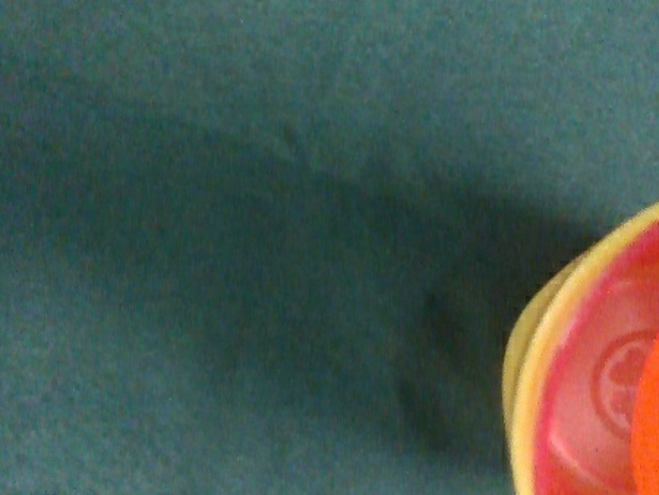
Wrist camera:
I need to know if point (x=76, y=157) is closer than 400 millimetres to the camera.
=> yes
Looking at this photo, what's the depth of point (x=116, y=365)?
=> 212 millimetres
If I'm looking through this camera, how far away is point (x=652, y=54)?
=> 208 millimetres
